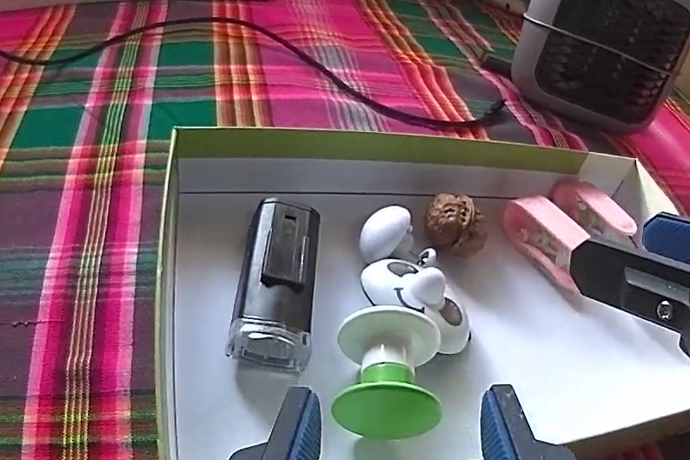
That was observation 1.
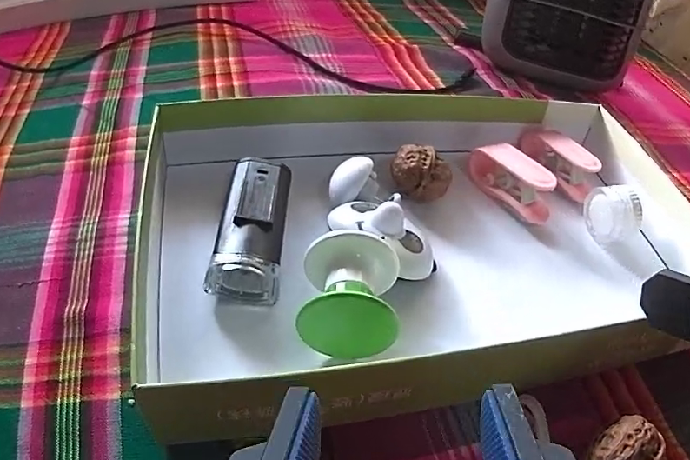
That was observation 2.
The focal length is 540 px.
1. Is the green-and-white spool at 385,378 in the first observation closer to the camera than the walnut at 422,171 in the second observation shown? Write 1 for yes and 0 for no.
1
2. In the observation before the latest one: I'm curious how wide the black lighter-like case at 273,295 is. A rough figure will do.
25 mm
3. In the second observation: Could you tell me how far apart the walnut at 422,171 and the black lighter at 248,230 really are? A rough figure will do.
85 mm
